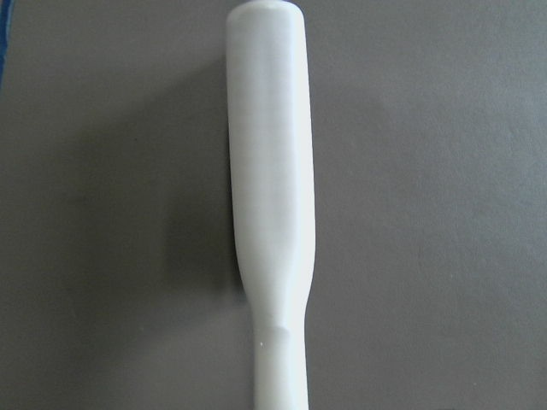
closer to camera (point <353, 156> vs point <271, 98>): point <271, 98>
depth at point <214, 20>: 0.251 m
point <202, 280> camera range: 0.245 m
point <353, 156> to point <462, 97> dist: 0.075 m
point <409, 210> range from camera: 0.239 m
